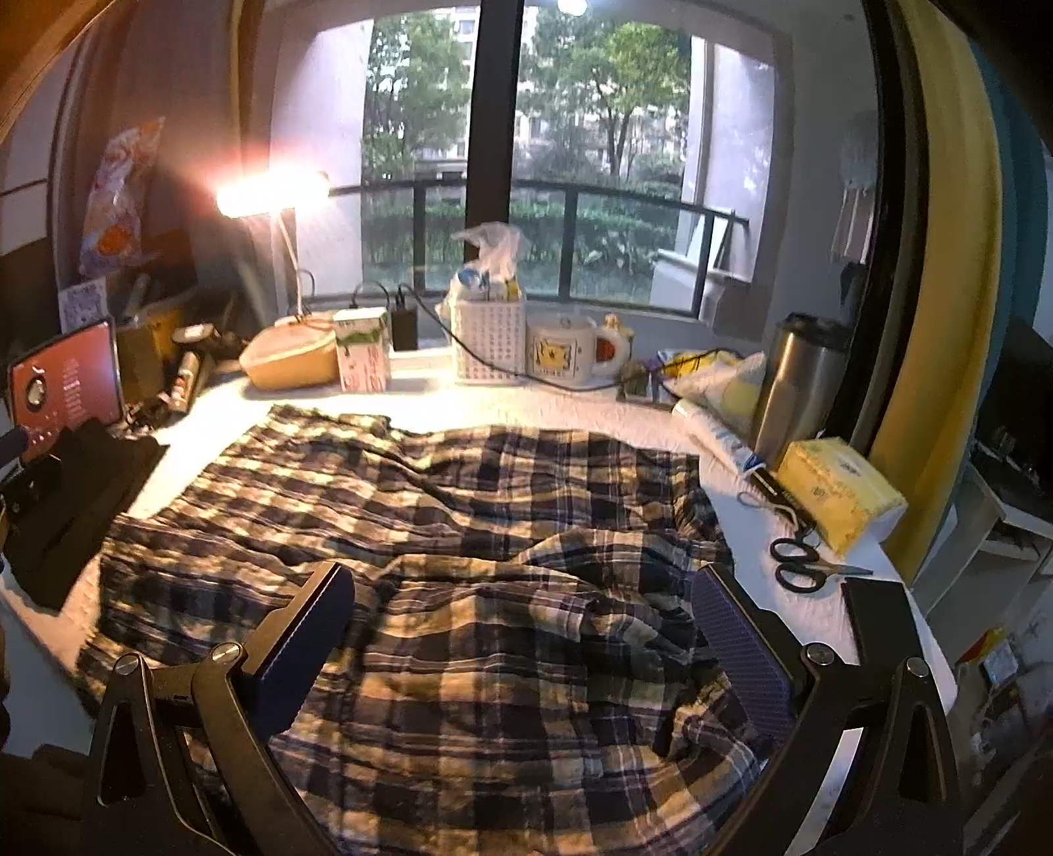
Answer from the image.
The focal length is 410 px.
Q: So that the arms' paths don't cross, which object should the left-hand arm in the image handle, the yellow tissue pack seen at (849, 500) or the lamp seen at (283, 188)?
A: the lamp
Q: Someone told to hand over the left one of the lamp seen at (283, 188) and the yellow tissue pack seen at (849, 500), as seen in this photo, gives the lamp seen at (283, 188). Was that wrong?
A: no
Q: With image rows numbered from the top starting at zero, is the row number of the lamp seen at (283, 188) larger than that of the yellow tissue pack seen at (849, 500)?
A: no
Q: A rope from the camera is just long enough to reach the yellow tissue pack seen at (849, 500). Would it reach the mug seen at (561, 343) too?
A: no
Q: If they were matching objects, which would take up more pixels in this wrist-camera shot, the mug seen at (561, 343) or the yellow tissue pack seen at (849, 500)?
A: the yellow tissue pack
